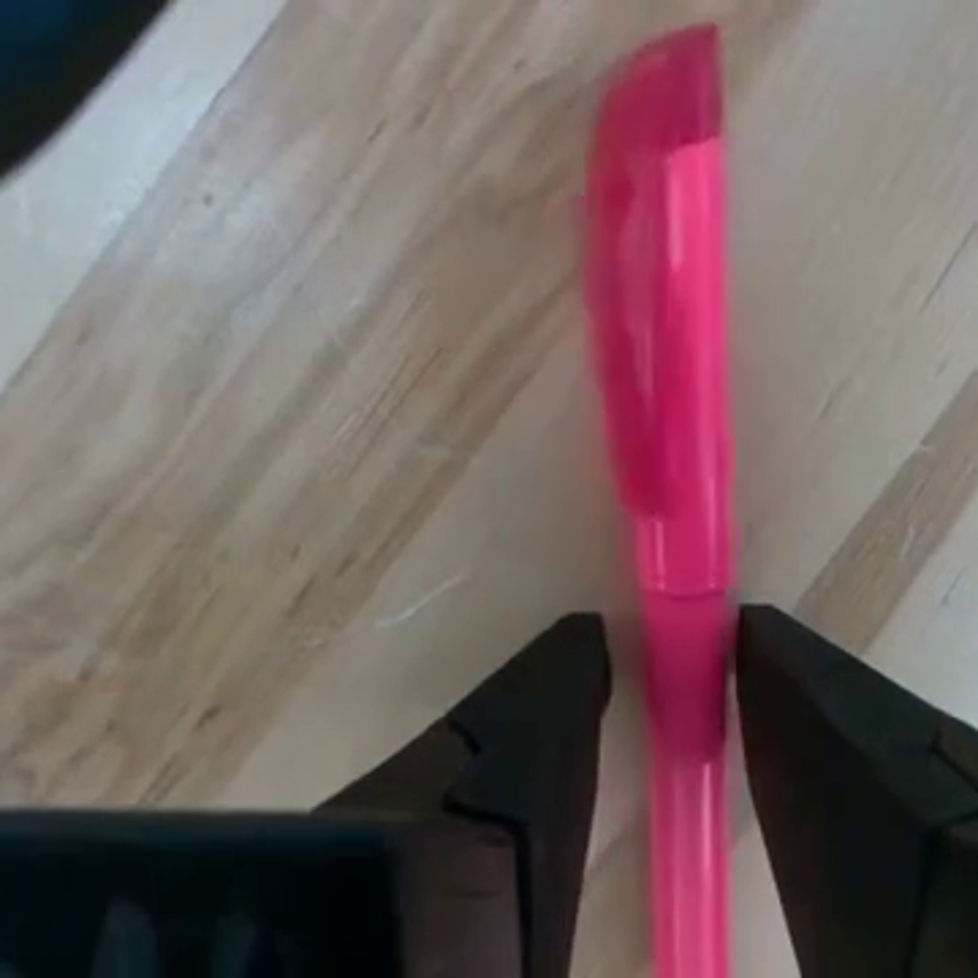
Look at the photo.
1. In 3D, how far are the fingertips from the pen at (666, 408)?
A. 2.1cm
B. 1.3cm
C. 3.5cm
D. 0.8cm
C. 3.5cm
